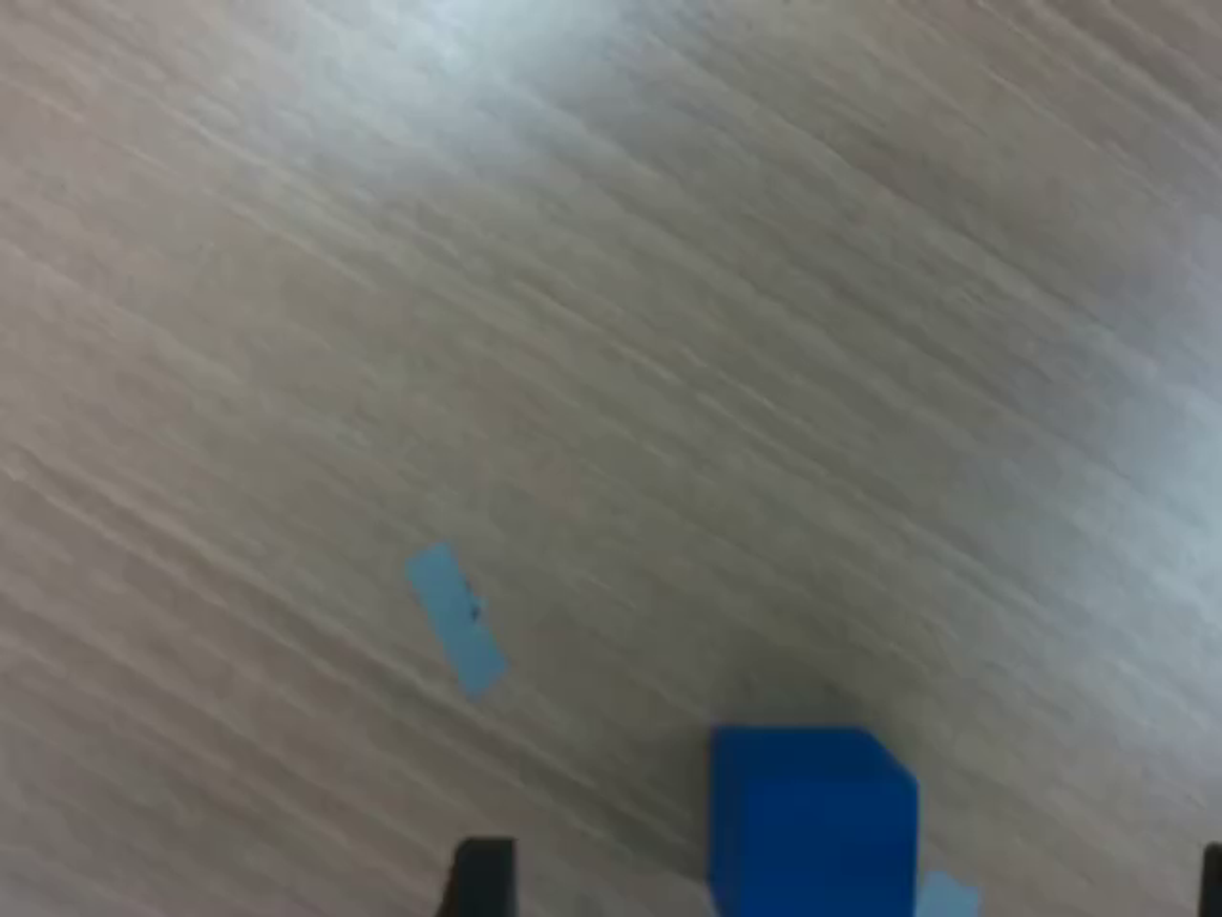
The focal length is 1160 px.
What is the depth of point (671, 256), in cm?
18.2
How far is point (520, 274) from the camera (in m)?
0.18
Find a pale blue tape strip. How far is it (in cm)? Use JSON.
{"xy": [453, 618], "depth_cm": 18.4}
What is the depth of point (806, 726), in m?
0.19
